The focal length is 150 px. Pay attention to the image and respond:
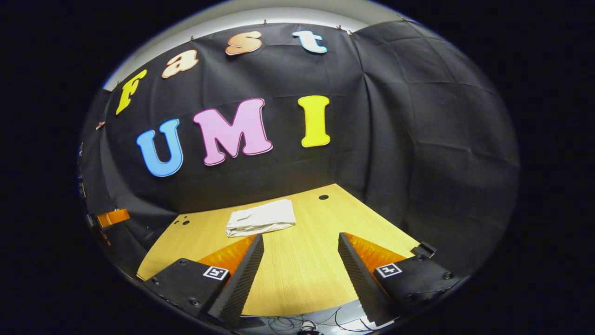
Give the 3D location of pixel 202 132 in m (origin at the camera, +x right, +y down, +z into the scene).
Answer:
(-0.472, -0.215, 0.605)

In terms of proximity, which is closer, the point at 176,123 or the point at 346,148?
the point at 176,123

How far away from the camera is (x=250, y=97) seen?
0.634 m

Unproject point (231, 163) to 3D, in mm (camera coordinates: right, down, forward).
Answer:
(-342, -47, 709)

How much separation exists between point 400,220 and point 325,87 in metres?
1.011

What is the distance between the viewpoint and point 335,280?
11.18 inches

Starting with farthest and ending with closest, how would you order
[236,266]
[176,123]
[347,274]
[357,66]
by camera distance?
[357,66]
[176,123]
[347,274]
[236,266]

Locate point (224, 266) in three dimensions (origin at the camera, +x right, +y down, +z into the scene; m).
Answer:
(-0.054, 0.078, 0.077)

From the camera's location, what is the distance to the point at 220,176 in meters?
0.711

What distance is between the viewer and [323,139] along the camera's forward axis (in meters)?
0.834

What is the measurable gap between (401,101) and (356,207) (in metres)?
0.741

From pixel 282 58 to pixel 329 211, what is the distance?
3.118 feet

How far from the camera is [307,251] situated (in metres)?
0.425

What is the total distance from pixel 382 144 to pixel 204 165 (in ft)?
3.259

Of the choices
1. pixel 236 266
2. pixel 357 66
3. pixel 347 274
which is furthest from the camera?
pixel 357 66

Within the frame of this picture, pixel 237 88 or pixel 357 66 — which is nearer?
pixel 237 88

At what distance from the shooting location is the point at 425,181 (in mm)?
571

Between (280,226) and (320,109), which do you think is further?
(320,109)

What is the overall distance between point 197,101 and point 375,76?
111.1cm

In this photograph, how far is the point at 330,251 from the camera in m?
0.404

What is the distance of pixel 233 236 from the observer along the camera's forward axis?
540 millimetres

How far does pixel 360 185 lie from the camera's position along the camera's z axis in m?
0.911

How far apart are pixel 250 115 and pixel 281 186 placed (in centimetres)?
47.3
